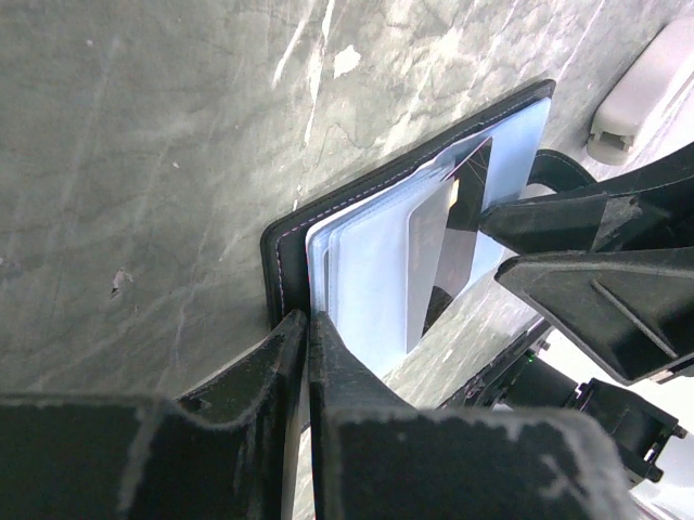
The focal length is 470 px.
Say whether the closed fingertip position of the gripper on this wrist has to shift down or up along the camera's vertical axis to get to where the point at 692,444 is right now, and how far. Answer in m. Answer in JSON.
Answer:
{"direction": "down", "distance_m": 0.144}

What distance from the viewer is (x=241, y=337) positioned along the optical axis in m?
0.14

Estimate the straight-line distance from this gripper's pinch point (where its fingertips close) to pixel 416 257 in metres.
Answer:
0.05

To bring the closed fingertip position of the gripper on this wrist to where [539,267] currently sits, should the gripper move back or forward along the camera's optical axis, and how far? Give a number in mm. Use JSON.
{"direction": "forward", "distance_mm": 37}

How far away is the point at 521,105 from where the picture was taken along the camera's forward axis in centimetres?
19.4

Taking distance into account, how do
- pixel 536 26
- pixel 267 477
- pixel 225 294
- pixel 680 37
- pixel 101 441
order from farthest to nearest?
1. pixel 680 37
2. pixel 536 26
3. pixel 225 294
4. pixel 267 477
5. pixel 101 441

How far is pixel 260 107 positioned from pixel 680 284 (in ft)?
0.58

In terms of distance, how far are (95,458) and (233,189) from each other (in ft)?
0.27

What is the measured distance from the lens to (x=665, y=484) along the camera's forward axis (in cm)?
40.3

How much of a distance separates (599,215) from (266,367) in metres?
0.18

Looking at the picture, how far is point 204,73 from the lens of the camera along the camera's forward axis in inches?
3.47

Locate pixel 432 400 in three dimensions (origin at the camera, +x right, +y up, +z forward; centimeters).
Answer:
(6.3, -10.5, 35.2)

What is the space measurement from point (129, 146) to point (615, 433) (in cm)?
48.3

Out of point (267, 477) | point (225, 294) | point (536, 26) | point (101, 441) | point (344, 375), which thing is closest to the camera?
point (101, 441)

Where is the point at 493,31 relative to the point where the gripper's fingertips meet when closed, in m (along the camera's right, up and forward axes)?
(0.062, 0.095, 0.010)

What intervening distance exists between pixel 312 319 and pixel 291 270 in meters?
0.02

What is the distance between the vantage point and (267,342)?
0.362 feet

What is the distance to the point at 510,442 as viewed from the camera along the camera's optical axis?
33 mm

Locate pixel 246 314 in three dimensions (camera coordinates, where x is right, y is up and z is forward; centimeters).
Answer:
(-2.9, -1.6, 13.5)

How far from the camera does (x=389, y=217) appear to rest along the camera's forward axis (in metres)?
0.15

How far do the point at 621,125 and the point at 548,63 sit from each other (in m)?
0.11

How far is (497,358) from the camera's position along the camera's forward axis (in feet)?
1.52

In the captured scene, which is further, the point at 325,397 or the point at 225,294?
the point at 225,294

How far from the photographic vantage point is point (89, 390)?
10.5 cm

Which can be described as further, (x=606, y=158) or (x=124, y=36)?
(x=606, y=158)

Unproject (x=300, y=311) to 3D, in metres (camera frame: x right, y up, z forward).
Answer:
(-0.014, -0.015, 0.139)

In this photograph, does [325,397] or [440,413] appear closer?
[440,413]
